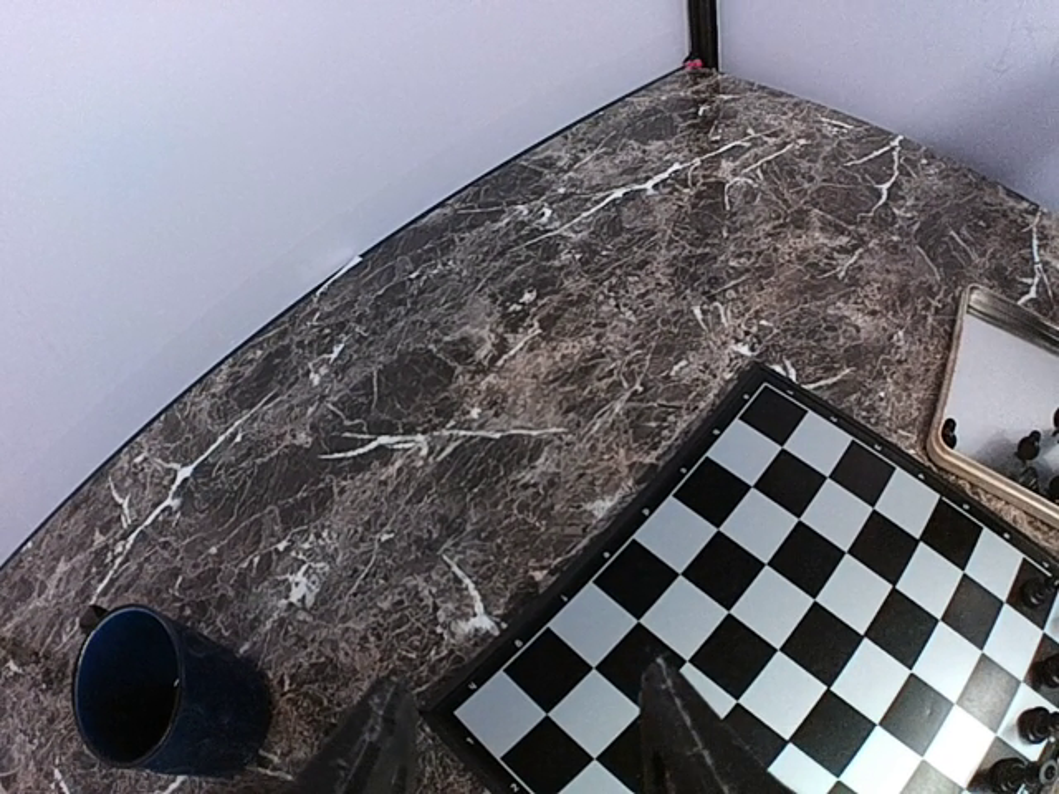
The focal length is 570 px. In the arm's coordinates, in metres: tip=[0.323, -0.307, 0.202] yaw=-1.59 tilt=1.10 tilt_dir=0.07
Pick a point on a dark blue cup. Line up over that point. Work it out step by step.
Dark blue cup: at (158, 695)
Spot straight below the gripper: (596, 747)
Offset right in the picture ≈ -0.263 m
Offset up in the picture ≈ 0.010 m
Picture right, in the arm's axes = (cos(yaw), sin(yaw)) = (cos(-1.59), sin(-1.59)) = (-0.019, -1.000)
Picture up, in the arm's axes = (-sin(yaw), cos(yaw)) = (1.000, -0.019)
Move = offset right × picture right + offset up × picture up = -0.263 × (-0.019, -1.000) + 0.010 × (1.000, -0.019) = (0.015, 0.263) m
Target = tip + move = (0.323, -0.307) + (0.015, 0.263) = (0.338, -0.044) m
Length of the move = √(0.015² + 0.263²) = 0.263 m
Lined up before the move (within 0.02 m)? 0.263 ≥ 0.02, so no
